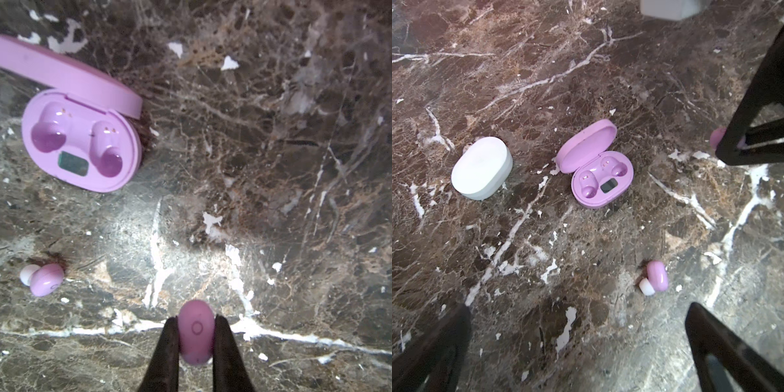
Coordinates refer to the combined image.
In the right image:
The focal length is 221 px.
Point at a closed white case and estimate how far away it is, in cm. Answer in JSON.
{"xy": [482, 167], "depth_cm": 20.3}
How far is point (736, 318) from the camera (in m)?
0.17
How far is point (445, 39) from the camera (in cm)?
30.7
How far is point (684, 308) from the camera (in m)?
0.17
